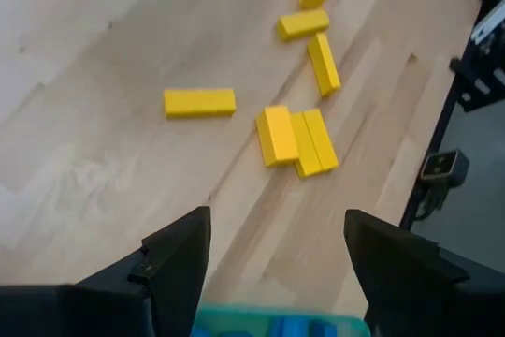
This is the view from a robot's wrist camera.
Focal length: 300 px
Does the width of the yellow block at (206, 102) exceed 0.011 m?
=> yes
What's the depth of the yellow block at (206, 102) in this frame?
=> 0.319 m
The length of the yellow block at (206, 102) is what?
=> 0.074 m
